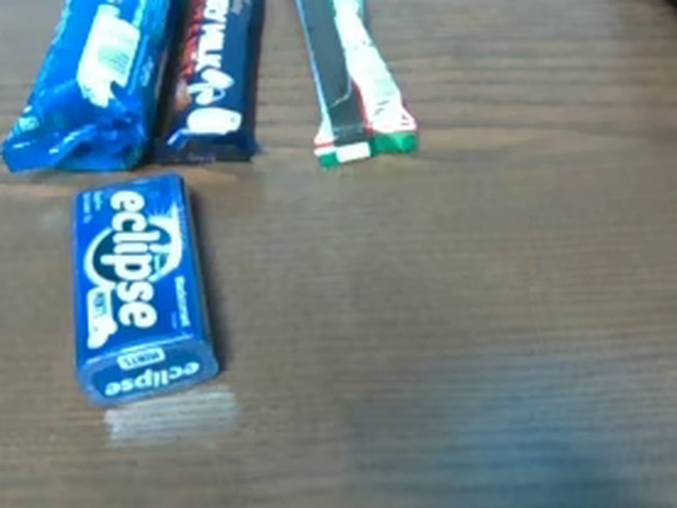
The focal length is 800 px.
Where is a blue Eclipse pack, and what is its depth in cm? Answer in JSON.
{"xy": [141, 315], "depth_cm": 23.7}
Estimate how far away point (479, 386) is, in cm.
24.5
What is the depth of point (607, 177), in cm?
29.8
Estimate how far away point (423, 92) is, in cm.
33.4
